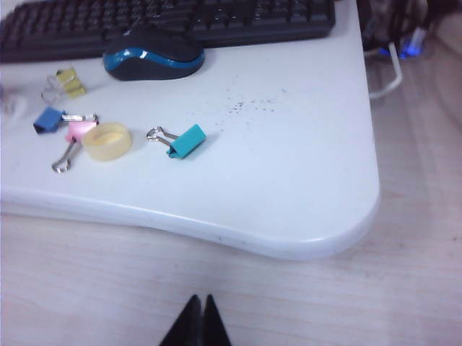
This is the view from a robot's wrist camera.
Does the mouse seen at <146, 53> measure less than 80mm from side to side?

Yes.

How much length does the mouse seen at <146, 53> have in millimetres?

Approximately 93mm.

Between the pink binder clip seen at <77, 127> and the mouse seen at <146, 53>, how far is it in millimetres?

Approximately 94mm.

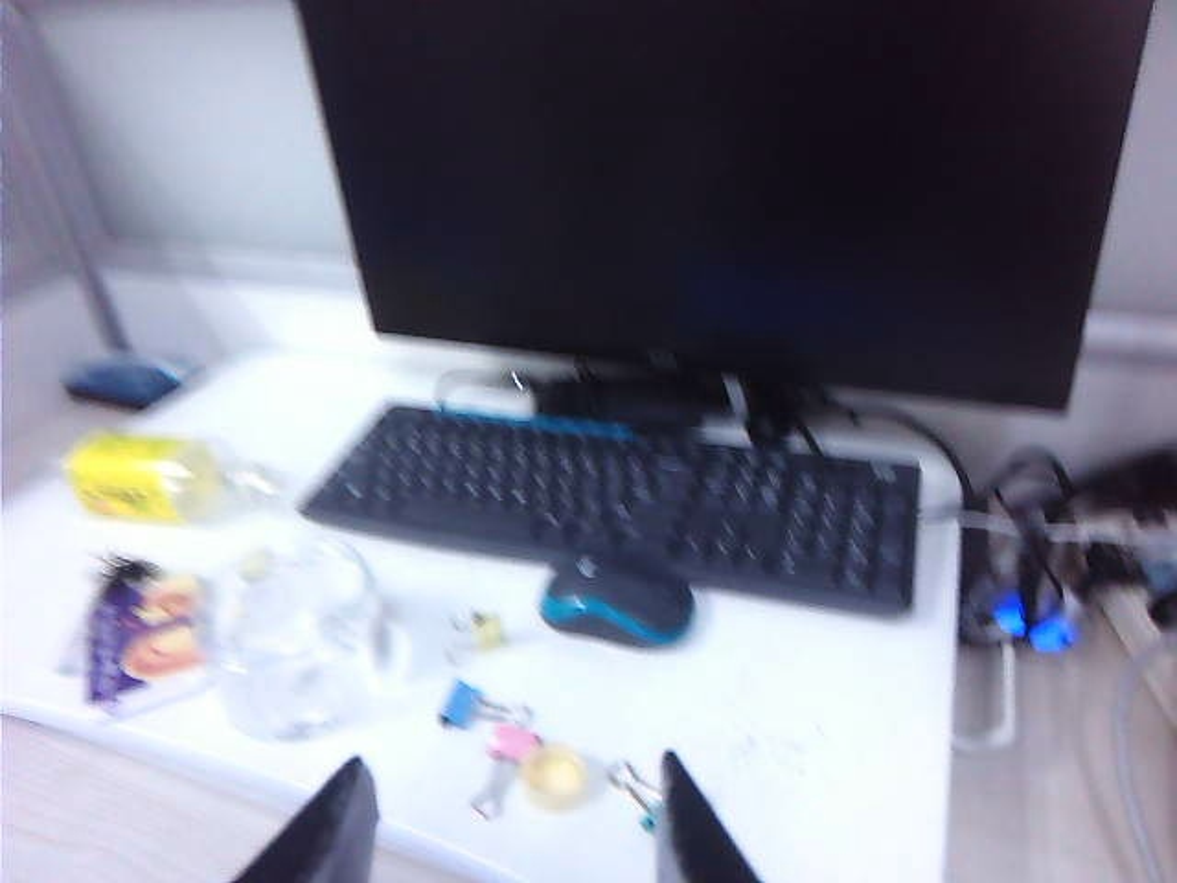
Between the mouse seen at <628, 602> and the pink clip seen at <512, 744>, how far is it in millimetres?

Approximately 106mm.

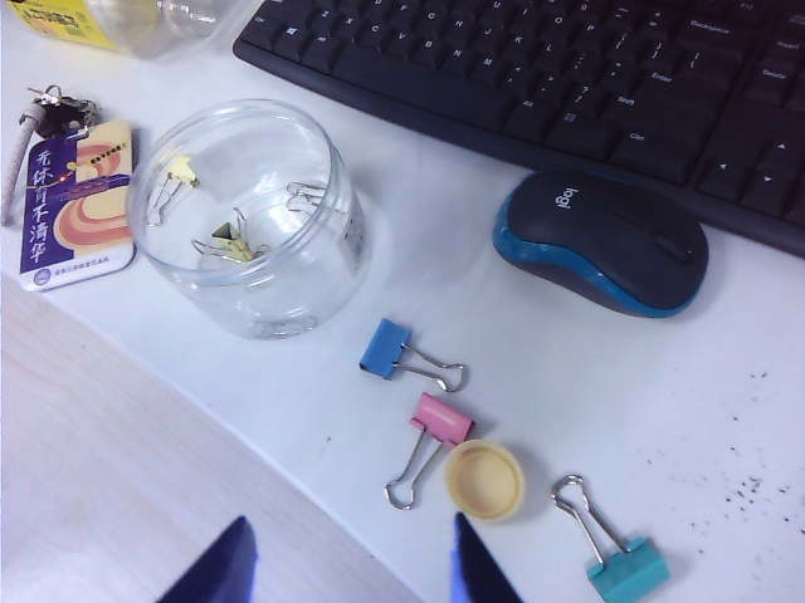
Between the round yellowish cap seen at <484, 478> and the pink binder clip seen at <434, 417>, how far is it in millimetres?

Approximately 33mm.

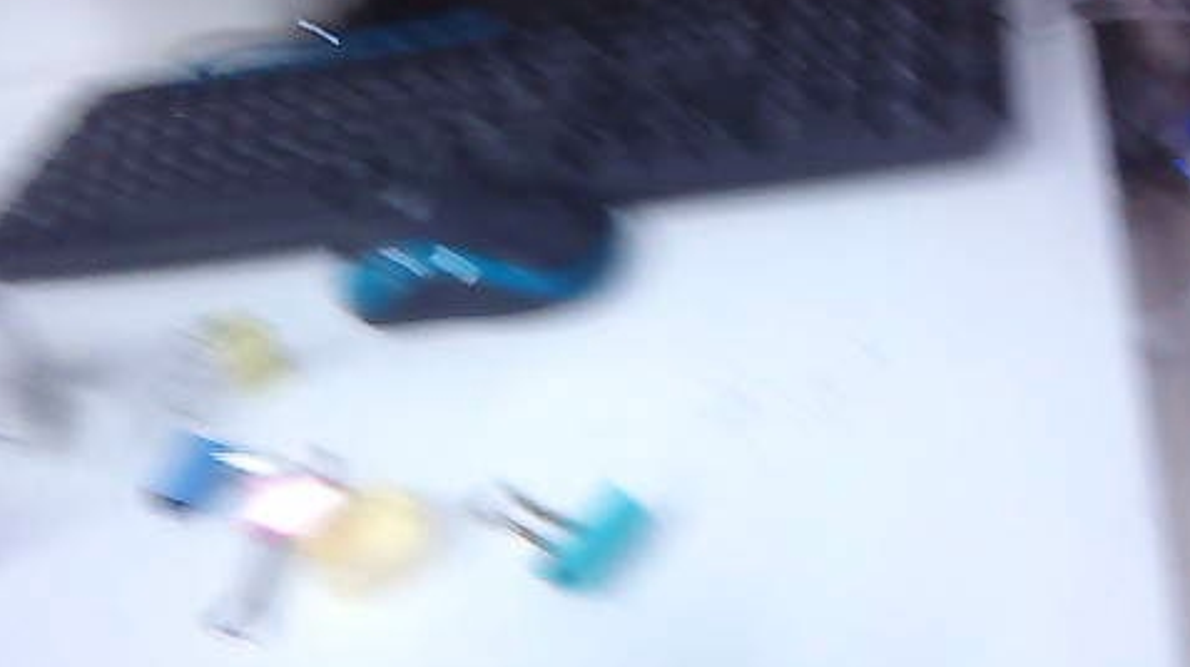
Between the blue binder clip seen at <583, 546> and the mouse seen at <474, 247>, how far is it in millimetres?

Approximately 125mm.

